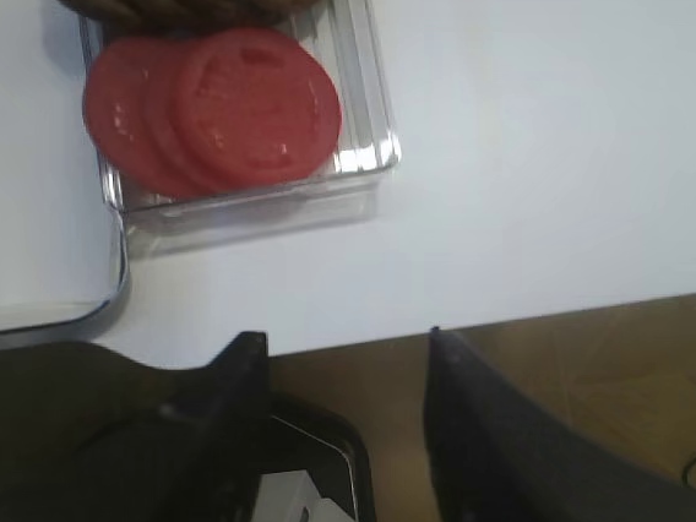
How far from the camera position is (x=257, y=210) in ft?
1.03

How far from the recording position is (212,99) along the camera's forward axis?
27.3 centimetres

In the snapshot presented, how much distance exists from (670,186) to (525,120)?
8.2 centimetres

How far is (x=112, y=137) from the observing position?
0.868ft

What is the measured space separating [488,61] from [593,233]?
4.17 inches

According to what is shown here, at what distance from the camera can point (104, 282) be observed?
309 millimetres

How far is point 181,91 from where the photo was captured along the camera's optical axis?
0.27 m

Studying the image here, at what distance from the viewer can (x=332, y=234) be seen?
31.2cm

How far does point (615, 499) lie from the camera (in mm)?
61

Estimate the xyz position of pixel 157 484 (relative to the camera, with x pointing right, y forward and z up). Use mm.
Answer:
(-20, 64, -24)

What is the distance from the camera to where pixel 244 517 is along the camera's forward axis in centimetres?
10.3

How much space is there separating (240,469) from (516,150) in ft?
0.85

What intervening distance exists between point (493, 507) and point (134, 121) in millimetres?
243

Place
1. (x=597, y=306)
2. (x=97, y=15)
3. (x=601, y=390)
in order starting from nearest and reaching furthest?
(x=97, y=15), (x=597, y=306), (x=601, y=390)

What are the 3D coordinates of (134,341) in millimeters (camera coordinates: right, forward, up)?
(-110, 310, -41)

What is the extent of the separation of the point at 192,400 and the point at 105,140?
0.21 metres

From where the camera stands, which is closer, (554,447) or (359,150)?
(554,447)

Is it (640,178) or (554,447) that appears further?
(640,178)

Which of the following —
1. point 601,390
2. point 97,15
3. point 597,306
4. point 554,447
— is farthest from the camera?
point 601,390

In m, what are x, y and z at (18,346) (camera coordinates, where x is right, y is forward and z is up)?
(-0.169, 0.311, -0.044)

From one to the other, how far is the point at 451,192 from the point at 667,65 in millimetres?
132

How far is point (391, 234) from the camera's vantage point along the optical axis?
0.31m

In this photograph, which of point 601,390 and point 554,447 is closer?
point 554,447
